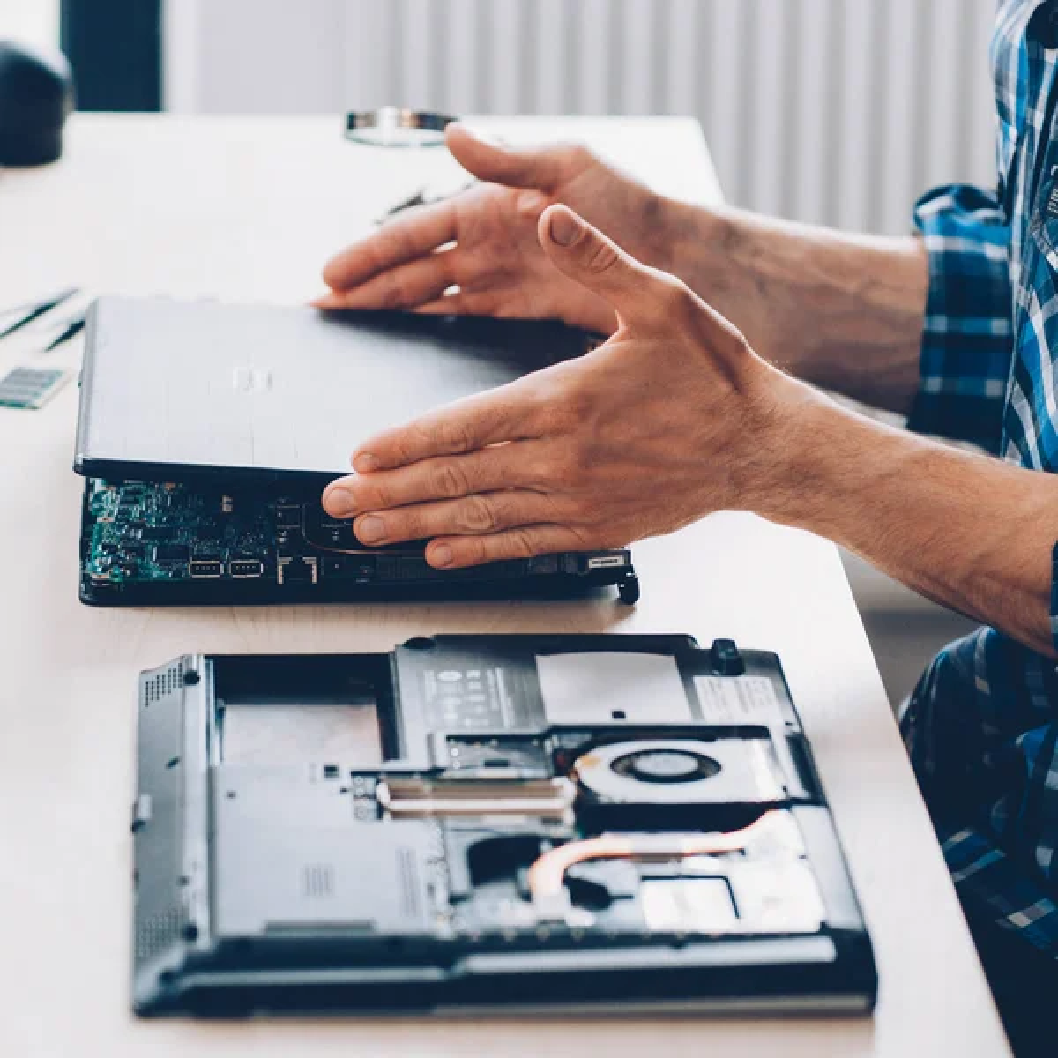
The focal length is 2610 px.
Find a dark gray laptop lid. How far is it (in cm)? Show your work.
Location: (279, 383)
Opposite edges: (81, 404), (586, 348)
Size in the image = sqrt((586 - 81)**2 + (404 - 348)**2) = 508 px
True size ~ 21.6 cm
Distance from the camera = focal length * true size / size in the image = 2610 * 21.6 / 508 = 111.0 cm
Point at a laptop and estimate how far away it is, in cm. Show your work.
Location: (487, 834)
Opposite edges: (133, 824), (841, 850)
Size in the image = sqrt((841 - 133)**2 + (850 - 824)**2) = 708 px
True size ~ 24.4 cm
Distance from the camera = focal length * true size / size in the image = 2610 * 24.4 / 708 = 89.9 cm
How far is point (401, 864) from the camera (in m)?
0.88
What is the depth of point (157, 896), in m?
0.87
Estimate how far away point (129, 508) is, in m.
1.07
